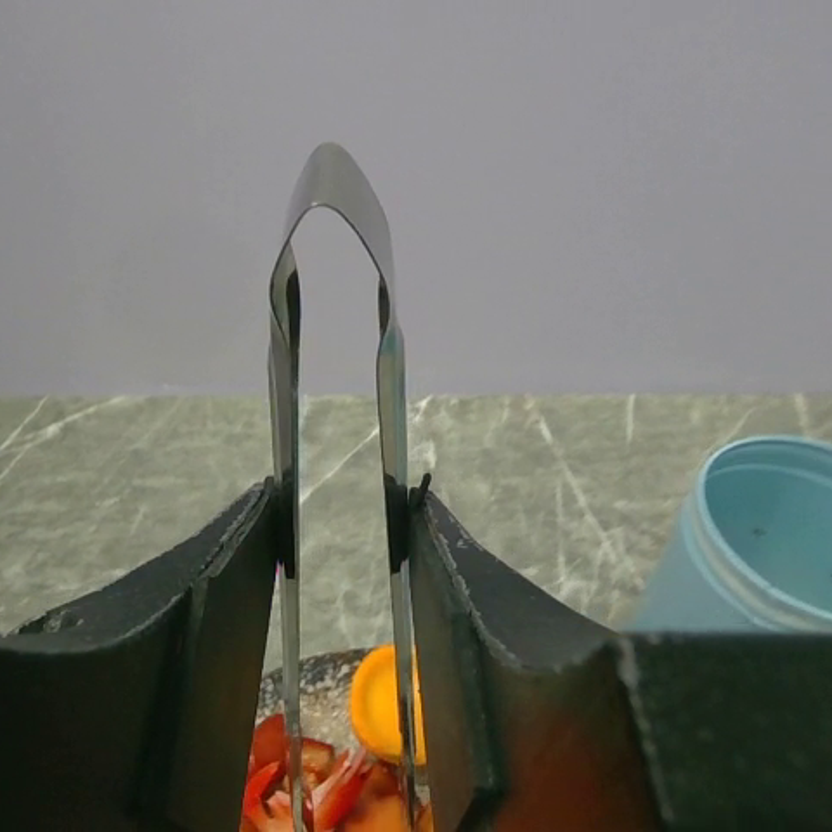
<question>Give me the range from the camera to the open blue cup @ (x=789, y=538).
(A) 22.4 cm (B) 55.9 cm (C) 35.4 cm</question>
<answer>C</answer>
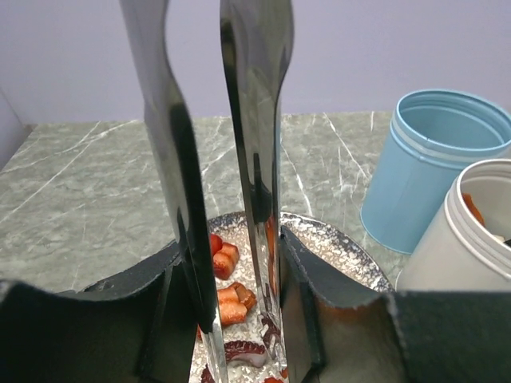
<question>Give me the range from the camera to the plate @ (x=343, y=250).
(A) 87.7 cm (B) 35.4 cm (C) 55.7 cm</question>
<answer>B</answer>
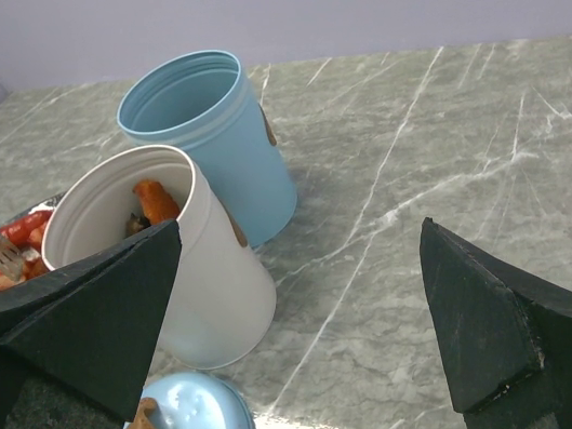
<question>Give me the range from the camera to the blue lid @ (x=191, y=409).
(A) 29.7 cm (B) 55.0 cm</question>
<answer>A</answer>
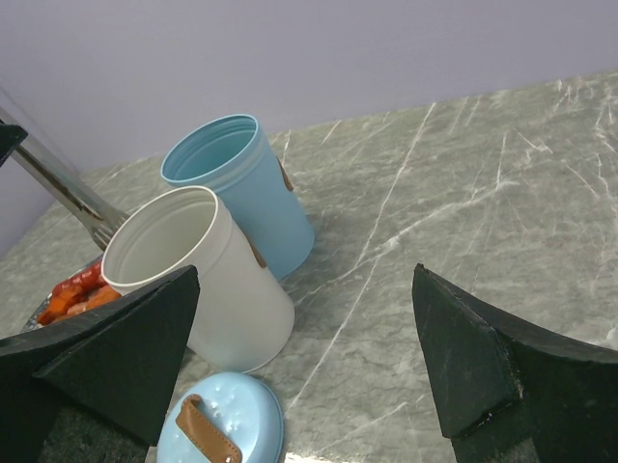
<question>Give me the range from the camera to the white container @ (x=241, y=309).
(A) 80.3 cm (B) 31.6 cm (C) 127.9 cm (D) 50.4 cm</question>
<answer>B</answer>
